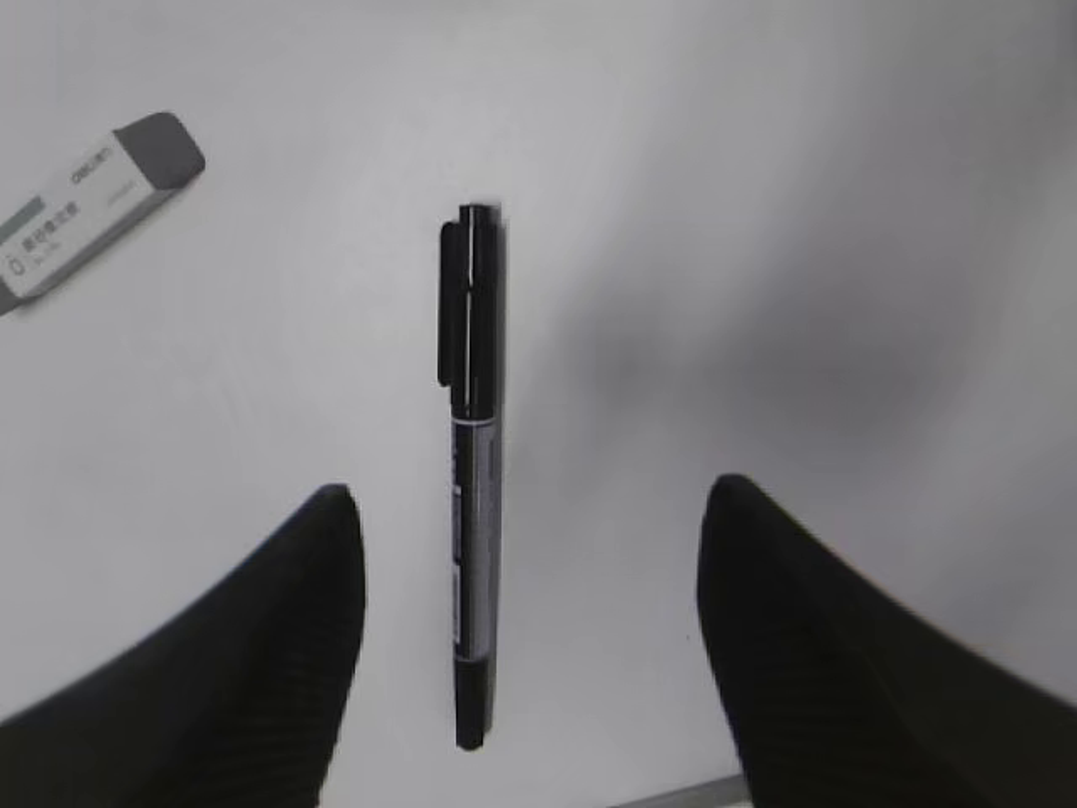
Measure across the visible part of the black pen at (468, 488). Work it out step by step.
Real size ≈ 14.2 cm
Endpoints: (464, 748), (473, 206)
Apparent size = √((473 - 464)² + (748 - 206)²) = 542 px
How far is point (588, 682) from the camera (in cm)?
21.9
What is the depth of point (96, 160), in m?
0.189
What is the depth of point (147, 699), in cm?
6.9
